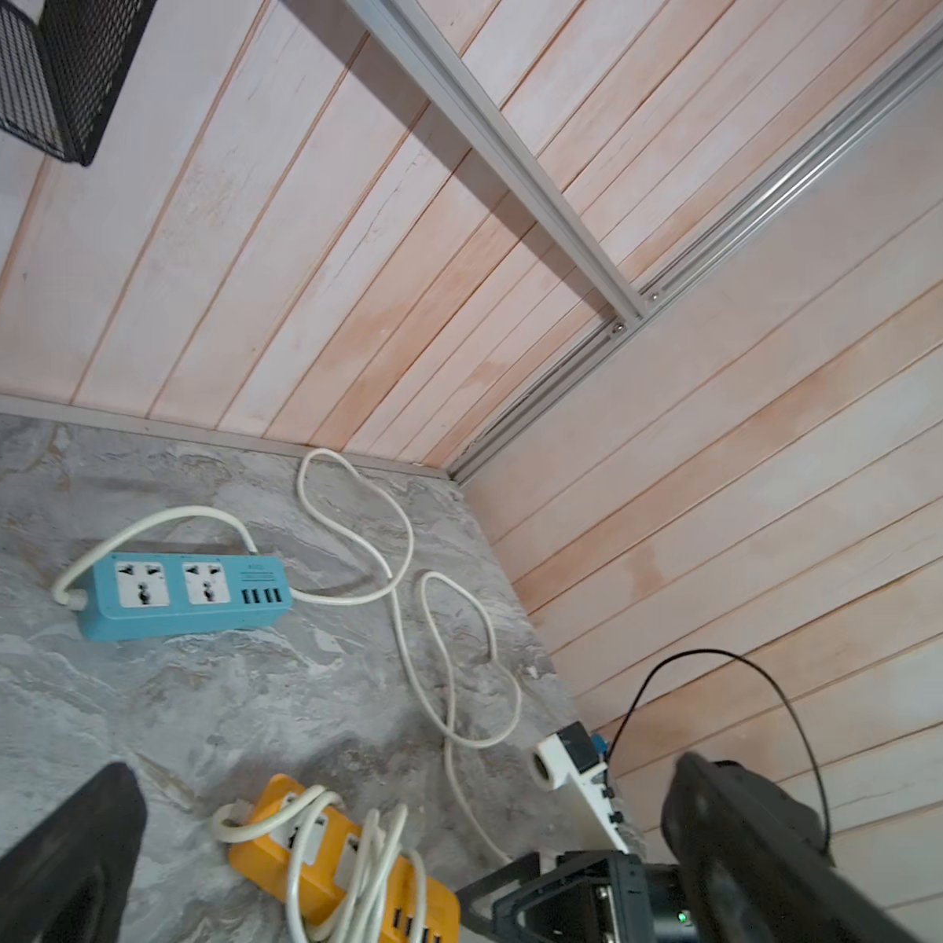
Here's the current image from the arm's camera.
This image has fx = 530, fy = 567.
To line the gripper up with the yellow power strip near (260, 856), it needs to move 0.089 m to the left.
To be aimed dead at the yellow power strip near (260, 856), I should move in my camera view down.
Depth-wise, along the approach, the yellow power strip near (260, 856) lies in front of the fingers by 0.128 m.
